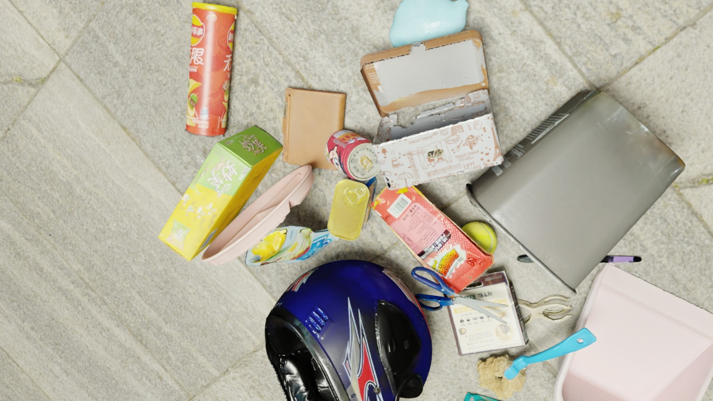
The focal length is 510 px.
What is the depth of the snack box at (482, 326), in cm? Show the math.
Opposite edges: (485, 273), (504, 349)
True size parallel to the image plane ≈ 13.1 cm
Size in the image = √((504 - 485)² + (349 - 273)²) = 78 px
Distance = focal length · true size / size in the image = 510 · 13.1 / 78 = 85.7 cm
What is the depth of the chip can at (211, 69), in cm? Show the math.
Opposite edges: (215, 4), (206, 136)
True size parallel to the image plane ≈ 22.4 cm
Size in the image = √((215 - 206)² + (136 - 4)²) = 132 px
Distance = focal length · true size / size in the image = 510 · 22.4 / 132 = 86.5 cm
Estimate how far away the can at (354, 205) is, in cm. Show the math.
Opposite edges: (356, 181), (342, 239)
True size parallel to the image plane ≈ 10.1 cm
Size in the image = √((356 - 342)² + (239 - 181)²) = 60 px
Distance = focal length · true size / size in the image = 510 · 10.1 / 60 = 85.8 cm
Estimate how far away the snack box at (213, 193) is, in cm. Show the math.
Opposite edges: (261, 128), (176, 252)
True size parallel to the image plane ≈ 25.6 cm
Size in the image = √((261 - 176)² + (252 - 128)²) = 150 px
Distance = focal length · true size / size in the image = 510 · 25.6 / 150 = 87.0 cm
